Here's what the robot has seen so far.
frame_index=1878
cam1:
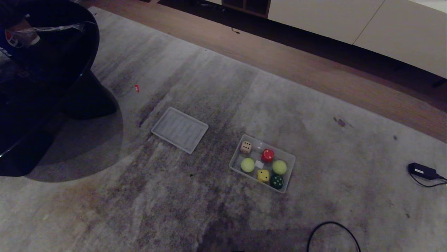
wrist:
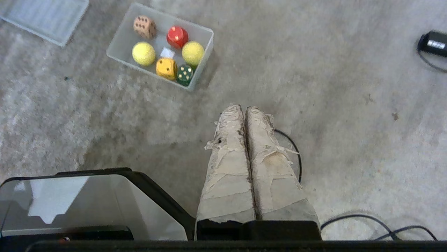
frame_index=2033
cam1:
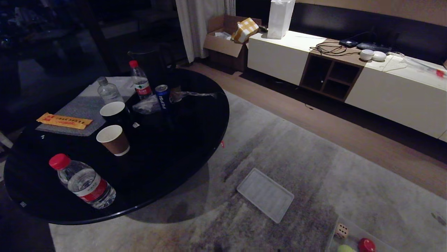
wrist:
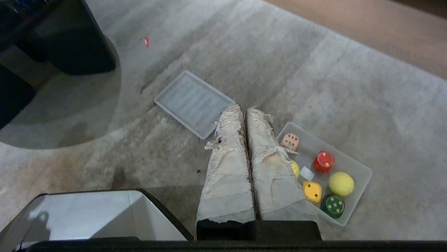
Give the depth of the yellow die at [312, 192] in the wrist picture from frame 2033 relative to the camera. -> 61.0 centimetres
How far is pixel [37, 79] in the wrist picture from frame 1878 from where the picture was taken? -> 72.5 centimetres
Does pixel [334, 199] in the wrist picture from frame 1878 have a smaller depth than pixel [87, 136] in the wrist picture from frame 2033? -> yes
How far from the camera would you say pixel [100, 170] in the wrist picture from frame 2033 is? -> 76.7 centimetres
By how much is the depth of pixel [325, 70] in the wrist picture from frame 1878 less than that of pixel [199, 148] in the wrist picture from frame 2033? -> 10.9 centimetres
